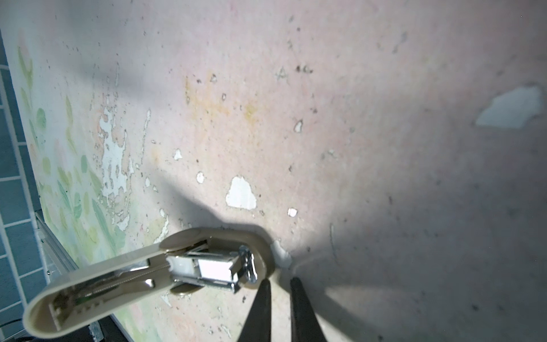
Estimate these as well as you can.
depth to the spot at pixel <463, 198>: 0.058 m
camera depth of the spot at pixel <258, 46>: 0.082 m
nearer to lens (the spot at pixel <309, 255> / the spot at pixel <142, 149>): the spot at pixel <309, 255>
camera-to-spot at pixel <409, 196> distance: 0.065 m
